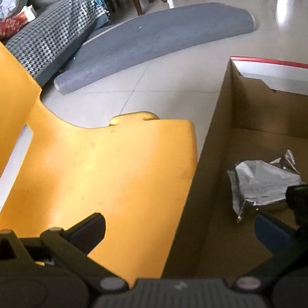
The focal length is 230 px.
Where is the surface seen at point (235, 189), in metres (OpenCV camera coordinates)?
(0.088, 0.038, 0.236)

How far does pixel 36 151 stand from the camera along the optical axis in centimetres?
37.4

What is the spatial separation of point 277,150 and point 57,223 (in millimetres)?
335

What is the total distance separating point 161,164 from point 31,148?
9.37 inches

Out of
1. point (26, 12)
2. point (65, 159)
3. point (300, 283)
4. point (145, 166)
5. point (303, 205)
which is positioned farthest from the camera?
point (26, 12)

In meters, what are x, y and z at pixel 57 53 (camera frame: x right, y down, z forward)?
(-0.516, -0.518, 1.050)

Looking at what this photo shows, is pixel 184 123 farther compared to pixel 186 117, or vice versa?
pixel 186 117

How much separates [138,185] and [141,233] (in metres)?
0.07

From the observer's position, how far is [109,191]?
32.3 cm

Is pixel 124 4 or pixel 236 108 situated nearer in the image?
pixel 236 108

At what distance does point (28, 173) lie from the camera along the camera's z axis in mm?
359

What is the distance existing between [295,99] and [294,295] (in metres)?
0.26

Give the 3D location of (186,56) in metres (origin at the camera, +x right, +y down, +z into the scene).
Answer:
(0.137, -0.436, 0.956)

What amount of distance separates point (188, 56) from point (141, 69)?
0.21 m

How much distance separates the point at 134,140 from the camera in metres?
0.35

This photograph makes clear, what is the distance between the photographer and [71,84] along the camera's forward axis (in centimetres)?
96.2

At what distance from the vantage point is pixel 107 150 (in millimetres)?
368

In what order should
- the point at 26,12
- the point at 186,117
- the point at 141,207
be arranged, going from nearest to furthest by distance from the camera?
the point at 141,207, the point at 186,117, the point at 26,12

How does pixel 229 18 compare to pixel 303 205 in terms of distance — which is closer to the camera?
pixel 303 205

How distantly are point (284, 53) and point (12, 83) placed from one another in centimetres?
100.9

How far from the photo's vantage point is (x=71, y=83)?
95.6 cm

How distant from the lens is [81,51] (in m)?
1.18

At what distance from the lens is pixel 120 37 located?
3.636 ft
